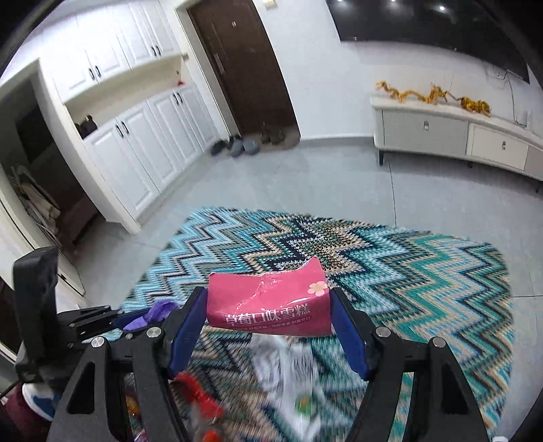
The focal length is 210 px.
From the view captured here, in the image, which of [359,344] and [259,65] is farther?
[259,65]

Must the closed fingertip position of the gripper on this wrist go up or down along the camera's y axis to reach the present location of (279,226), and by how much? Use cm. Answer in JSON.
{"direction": "up", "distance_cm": 5.3}

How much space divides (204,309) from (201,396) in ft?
0.438

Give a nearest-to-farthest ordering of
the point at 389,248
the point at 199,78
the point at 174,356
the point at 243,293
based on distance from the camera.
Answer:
the point at 174,356, the point at 243,293, the point at 389,248, the point at 199,78

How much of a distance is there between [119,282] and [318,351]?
1.497m

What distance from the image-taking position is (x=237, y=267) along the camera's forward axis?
0.298m

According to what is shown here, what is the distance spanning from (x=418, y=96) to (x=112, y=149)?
87.89 inches

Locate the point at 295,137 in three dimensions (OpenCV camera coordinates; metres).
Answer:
(0.265, -0.988, 1.884)

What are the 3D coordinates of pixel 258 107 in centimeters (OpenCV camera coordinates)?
(-10.6, -145.7, 202.8)

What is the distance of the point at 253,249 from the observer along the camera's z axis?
0.313 m

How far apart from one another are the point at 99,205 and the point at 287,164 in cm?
191.9

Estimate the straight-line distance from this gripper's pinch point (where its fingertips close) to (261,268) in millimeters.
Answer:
155

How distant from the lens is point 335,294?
102 millimetres

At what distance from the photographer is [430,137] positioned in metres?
0.839

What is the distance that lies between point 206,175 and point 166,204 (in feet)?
1.550

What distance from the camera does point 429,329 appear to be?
0.489 ft

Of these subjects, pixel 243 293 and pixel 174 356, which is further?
pixel 243 293

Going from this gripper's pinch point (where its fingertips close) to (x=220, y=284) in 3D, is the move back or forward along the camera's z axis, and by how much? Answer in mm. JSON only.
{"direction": "back", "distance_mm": 19}

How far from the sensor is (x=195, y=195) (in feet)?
5.408

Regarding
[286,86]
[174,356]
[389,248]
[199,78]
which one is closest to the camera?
[174,356]

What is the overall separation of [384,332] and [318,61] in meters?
1.578

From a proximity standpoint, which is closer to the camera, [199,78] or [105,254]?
[105,254]

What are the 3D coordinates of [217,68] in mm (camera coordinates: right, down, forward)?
(-584, -1936, 1767)

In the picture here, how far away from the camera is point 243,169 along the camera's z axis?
1700 millimetres

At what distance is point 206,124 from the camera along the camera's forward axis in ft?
6.835

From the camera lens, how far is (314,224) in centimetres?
30.4

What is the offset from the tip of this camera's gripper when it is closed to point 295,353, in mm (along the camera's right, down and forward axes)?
(27, 82, 60)
